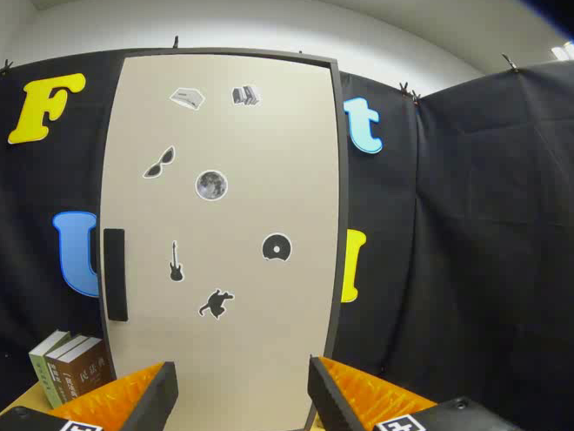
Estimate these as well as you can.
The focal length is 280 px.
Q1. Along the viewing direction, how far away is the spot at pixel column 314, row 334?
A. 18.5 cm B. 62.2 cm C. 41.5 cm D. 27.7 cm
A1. C

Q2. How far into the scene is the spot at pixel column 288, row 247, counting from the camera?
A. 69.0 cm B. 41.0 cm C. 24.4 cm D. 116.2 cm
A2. B

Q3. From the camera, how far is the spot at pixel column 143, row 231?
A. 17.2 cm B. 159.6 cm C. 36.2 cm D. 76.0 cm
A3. C

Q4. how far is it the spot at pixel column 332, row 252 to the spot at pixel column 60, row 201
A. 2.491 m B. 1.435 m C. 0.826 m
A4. C

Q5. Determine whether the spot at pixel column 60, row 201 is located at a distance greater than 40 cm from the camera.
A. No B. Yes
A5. B

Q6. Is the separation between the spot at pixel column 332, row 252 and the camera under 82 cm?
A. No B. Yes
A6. B

